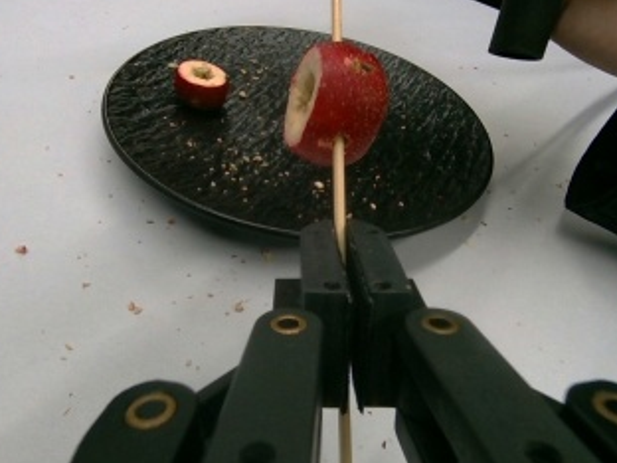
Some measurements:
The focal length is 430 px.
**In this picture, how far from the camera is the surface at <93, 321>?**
Seen from the camera, the surface at <93, 321> lies at a depth of 15.0cm.

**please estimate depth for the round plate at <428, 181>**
The round plate at <428, 181> lies at roughly 21.7cm from the camera.

